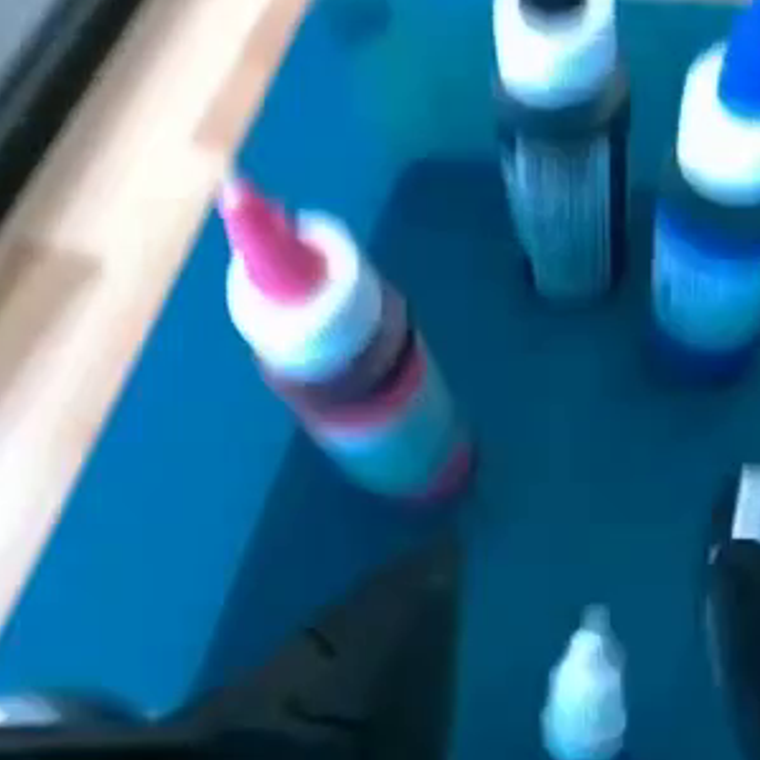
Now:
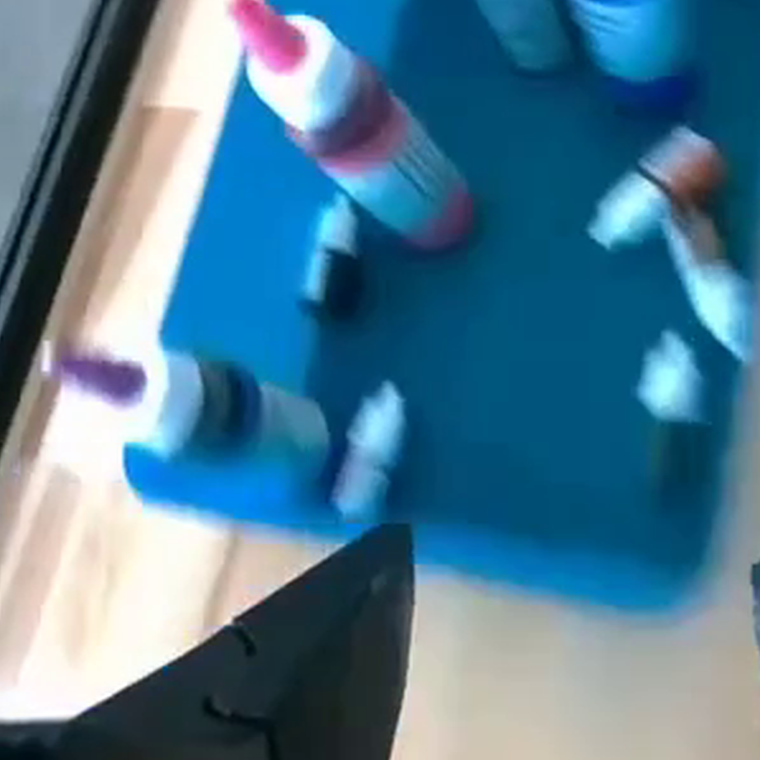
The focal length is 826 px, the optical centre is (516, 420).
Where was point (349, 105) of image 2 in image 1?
[364, 356]
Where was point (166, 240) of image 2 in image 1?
[29, 425]
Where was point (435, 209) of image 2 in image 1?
[431, 472]
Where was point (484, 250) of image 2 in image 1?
[476, 519]
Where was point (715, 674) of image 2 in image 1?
out of view
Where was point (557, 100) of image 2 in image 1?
[580, 340]
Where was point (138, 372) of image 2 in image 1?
out of view
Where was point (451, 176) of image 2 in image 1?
[454, 430]
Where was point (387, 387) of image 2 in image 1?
hidden
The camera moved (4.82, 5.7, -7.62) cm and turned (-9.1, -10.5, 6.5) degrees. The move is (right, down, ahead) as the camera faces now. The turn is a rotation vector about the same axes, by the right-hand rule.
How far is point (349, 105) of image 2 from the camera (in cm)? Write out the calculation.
Match in image 1: (364, 356)
Lens distortion: small
With the camera's turn undone = (364, 356) rotated by (9.1, 10.5, -6.5) degrees = (502, 233)
Shift in x = 502 - 349 = 153 px
Pixels from centre = 502 - 516 = -14 px
Depth = (focal length × move right - pixels from centre × move ahead) / shift = (826 × 4.82 - (-14) × (-7.62)) / 153 = (3981.32 - 106.68) / 153 = 3874.64 / 153 = 25.3 cm
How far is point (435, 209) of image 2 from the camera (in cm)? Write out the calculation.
Match in image 1: (431, 472)
Lens distortion: small
With the camera's turn undone = (431, 472) rotated by (9.1, 10.5, -6.5) degrees = (582, 341)
Shift in x = 582 - 435 = 147 px
Pixels from centre = 582 - 516 = 66 px
Depth = (focal length × move right - pixels from centre × move ahead) / shift = (826 × 4.82 - 66 × (-7.62)) / 147 = (3981.32 - (-502.92)) / 147 = 4484.24 / 147 = 30.5 cm
